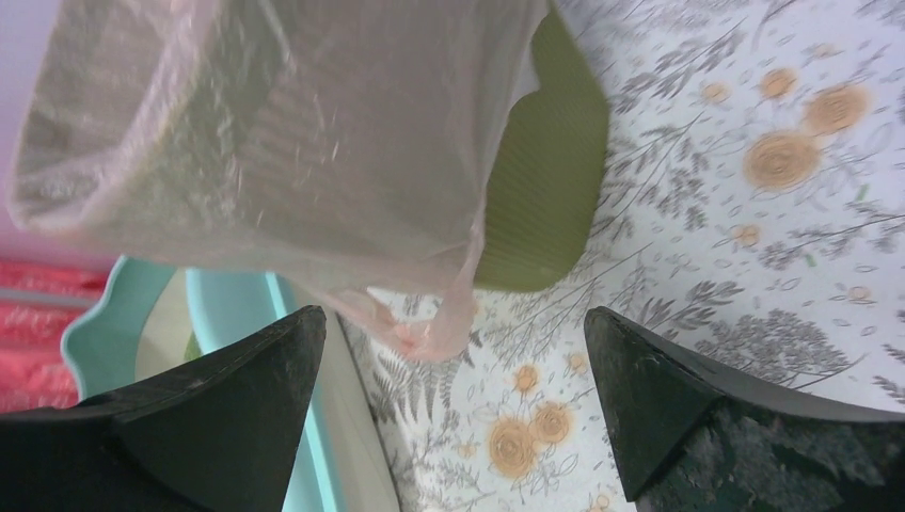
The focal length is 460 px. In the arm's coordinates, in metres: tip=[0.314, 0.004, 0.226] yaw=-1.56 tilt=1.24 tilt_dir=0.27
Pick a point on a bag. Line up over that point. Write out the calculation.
Bag: at (262, 136)
Spot straight below the gripper: (647, 356)
Error right in the picture ≈ -0.026 m
Error up in the picture ≈ 0.048 m
Picture right, in the arm's axes = (cos(yaw), sin(yaw)) = (cos(-1.56), sin(-1.56)) = (0.011, -1.000)
Picture up, in the arm's axes = (-sin(yaw), cos(yaw)) = (1.000, 0.011)
Move = error right * picture right + error up * picture up = -0.026 * (0.011, -1.000) + 0.048 * (1.000, 0.011) = (0.048, 0.027) m
New position = tip + move = (0.314, 0.004) + (0.048, 0.027) = (0.362, 0.031) m
Length of the move = sqrt(0.048^2 + 0.027^2) = 0.055 m
Lined up before moving (within 0.02 m)? 0.055 >= 0.02, so no
